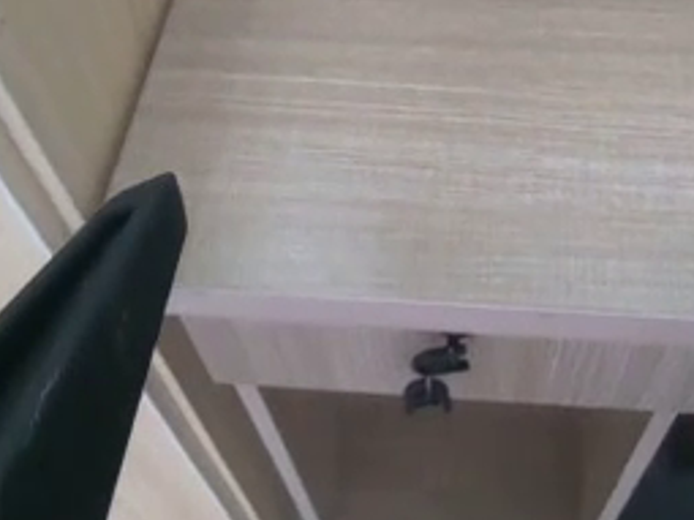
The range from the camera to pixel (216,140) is 0.45 m.
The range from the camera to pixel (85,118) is 0.42 m.
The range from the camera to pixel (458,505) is 0.92 m.
